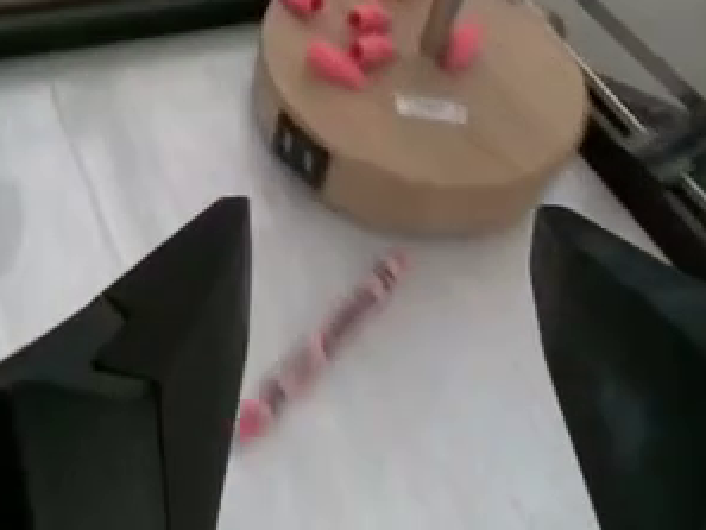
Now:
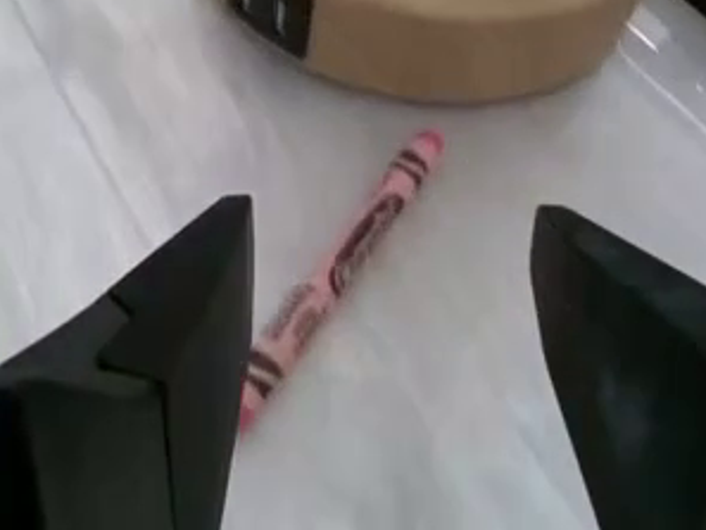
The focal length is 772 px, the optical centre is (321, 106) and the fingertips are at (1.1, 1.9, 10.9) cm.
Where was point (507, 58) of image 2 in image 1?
[455, 210]
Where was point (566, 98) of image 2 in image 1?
[496, 241]
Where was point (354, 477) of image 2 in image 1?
[329, 505]
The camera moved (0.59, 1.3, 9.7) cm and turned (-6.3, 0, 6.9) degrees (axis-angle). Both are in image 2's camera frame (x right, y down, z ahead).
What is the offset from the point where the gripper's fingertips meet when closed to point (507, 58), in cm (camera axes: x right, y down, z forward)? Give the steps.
Same point in image 1: (455, 210)
Lens distortion: small
Corrected for the turn = (455, 210) rotated by (6.3, 0, -6.9) degrees = (460, 108)
Disparity in y = 108 − 58 = 50 px
Pixels from centre = 108 − 106 = 2 px
Depth = (focal length × move down − pixels from centre × move ahead) / disparity = (772 × 1.3 − 2 × 9.7) / 50 = (1003.6 − 19.4) / 50 = 984.2 / 50 = 19.7 cm
Right of the camera = (x − centre x) × depth / focal length = (507 − 321) × 19.7 / 772 = 4.7 cm
Down from the camera = (y − centre y) × depth / focal length = (58 − 106) × 19.7 / 772 = -1.2 cm
Offset = (right, down, depth) − fingertips = (4.7, -1.2, 19.7) − (1.1, 1.9, 10.9) = (3.6, -3.1, 8.8) cm
Between the fingers? no
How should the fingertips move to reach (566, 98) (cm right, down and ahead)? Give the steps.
Same point in image 1: (496, 241)
Lens distortion: small
Corrected for the turn = (496, 241) rotated by (6.3, 0, -6.9) degrees = (504, 133)
Disparity in x = 504 − 566 = -62 px
Pixels from centre = 504 − 321 = 183 px
Depth = (focal length × move right − pixels from centre × move ahead) / disparity = (772 × 0.59 − 183 × 9.7) / (-62) = (455.48 − 1775.1) / (-62) = -1319.62 / (-62) = 21.3 cm
Right of the camera = (x − centre x) × depth / focal length = (566 − 321) × 21.3 / 772 = 6.8 cm
Down from the camera = (y − centre y) × depth / focal length = (98 − 106) × 21.3 / 772 = -0.2 cm
Offset = (right, down, depth) − fingertips = (6.8, -0.2, 21.3) − (1.1, 1.9, 10.9) = (5.7, -2.1, 10.4) cm
Between the fingers? no
